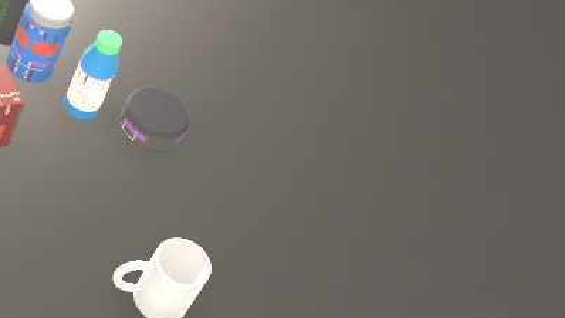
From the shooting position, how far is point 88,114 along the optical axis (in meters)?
1.423

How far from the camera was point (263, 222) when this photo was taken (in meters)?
1.445

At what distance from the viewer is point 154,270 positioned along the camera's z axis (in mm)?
1239

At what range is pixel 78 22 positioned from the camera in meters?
1.539

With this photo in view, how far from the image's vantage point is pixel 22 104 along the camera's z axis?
129.6cm

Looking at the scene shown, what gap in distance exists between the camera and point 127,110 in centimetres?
142.6
